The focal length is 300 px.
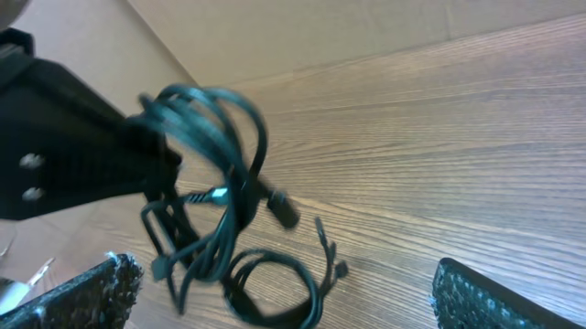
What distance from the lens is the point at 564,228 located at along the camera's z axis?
29.0cm

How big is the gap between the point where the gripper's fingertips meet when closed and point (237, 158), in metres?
0.050

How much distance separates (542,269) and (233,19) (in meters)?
0.765

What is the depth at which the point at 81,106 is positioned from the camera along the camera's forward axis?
139 millimetres

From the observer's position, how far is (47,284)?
730 millimetres

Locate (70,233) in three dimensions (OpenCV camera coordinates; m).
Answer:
(-0.616, 0.199, 0.826)

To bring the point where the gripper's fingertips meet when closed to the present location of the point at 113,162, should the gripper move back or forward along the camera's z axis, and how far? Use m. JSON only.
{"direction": "forward", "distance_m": 0.048}

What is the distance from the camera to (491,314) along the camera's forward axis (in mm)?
70

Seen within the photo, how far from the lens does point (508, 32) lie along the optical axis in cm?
49.2

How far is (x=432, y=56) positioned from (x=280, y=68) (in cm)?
40.0

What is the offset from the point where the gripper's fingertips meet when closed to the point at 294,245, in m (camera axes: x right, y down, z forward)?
(0.006, 0.087, 0.343)

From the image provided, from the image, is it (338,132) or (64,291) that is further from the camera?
(338,132)

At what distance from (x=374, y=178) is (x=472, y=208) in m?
0.134

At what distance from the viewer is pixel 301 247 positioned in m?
0.429

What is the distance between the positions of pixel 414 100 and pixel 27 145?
50.6cm

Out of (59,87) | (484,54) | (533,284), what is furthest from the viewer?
(484,54)

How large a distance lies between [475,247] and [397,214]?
0.094 m

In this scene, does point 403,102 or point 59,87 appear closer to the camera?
point 59,87

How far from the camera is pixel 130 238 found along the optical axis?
0.673m

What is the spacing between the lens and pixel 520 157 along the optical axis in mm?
353

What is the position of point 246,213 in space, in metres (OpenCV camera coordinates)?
(-0.019, 0.022, 0.131)

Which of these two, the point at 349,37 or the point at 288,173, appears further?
the point at 349,37

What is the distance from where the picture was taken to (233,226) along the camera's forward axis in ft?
0.444

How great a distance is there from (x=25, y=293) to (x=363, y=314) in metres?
0.862

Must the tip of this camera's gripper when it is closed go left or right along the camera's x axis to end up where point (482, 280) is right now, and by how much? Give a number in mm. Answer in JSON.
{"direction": "right", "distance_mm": 50}

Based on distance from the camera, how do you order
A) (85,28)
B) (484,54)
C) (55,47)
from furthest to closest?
(85,28), (55,47), (484,54)

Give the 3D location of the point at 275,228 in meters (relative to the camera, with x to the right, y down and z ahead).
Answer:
(-0.025, 0.106, 0.476)
